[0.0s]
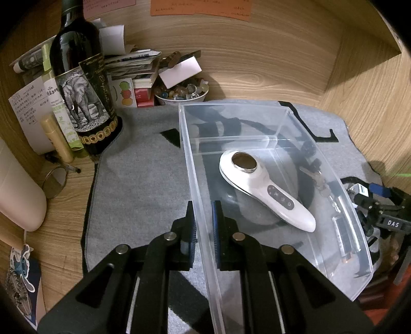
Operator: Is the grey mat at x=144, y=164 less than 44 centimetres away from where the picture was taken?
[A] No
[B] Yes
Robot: B
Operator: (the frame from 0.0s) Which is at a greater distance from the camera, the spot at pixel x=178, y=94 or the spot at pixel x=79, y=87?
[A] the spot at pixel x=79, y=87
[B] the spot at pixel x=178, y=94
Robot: B
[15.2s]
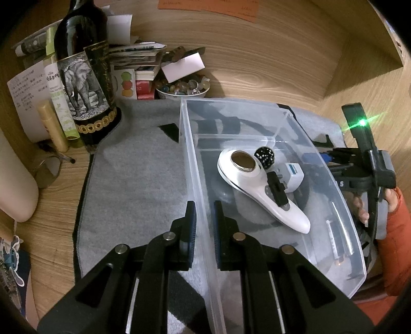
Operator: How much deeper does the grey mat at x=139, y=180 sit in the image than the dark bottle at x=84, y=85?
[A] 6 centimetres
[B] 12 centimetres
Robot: A
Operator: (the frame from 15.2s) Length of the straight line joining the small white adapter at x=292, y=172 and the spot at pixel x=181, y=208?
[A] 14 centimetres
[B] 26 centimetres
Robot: A
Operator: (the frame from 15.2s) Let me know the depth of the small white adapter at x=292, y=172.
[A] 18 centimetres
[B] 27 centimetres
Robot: A
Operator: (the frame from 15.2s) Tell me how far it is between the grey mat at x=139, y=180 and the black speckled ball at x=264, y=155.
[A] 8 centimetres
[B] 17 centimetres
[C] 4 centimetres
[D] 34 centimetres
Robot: B
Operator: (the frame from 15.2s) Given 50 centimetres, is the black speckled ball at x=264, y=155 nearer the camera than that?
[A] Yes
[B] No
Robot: A
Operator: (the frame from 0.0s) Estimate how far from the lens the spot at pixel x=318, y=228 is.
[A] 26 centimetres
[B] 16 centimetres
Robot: B
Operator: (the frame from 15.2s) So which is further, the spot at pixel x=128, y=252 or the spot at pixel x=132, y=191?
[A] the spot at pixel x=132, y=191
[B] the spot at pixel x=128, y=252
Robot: A
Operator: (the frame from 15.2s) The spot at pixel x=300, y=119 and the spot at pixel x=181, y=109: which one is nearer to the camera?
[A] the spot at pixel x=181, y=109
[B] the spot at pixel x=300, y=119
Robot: A
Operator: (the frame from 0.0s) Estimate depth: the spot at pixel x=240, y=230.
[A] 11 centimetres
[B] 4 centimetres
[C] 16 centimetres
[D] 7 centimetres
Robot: C
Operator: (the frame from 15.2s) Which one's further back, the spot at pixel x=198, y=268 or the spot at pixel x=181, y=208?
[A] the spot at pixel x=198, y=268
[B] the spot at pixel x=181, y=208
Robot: B
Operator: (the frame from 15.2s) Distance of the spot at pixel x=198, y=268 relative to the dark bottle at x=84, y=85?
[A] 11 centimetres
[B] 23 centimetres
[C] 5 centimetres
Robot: B
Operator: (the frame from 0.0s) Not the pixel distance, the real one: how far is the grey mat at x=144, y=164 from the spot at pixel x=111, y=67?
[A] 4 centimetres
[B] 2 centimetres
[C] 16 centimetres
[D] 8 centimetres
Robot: C
